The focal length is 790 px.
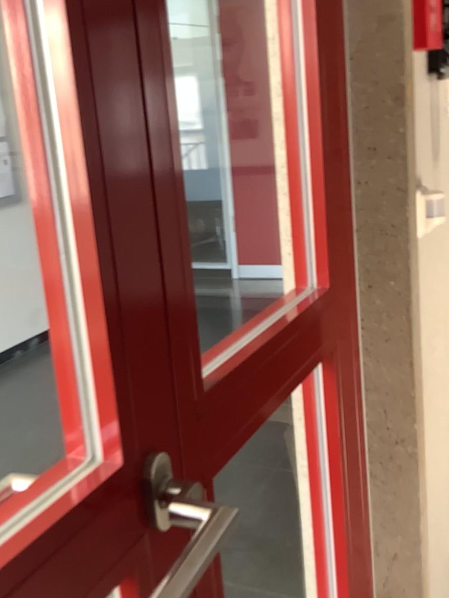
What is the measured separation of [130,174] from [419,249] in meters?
0.97

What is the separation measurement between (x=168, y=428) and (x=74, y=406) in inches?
3.8

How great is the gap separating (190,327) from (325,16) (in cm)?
59

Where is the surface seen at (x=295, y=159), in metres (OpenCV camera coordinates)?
(0.10, -0.20, 1.12)

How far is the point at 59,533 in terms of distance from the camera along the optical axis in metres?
0.57

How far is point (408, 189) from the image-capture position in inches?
49.7

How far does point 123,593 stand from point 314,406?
554 millimetres

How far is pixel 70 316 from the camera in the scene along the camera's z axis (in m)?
0.65

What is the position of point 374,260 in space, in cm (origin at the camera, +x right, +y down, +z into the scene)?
(23, -6, 124)

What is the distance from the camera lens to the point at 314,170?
3.62ft

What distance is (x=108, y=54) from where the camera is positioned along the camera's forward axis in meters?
0.61

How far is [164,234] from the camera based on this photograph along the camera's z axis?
678 mm

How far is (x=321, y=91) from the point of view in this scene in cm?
109

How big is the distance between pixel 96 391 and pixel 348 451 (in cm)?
71

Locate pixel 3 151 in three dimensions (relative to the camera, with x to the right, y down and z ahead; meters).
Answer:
(-1.27, -0.85, 4.49)

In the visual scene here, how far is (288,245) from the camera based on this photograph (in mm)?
1158

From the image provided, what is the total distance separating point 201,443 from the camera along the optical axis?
77 cm

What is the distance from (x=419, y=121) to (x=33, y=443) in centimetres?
247
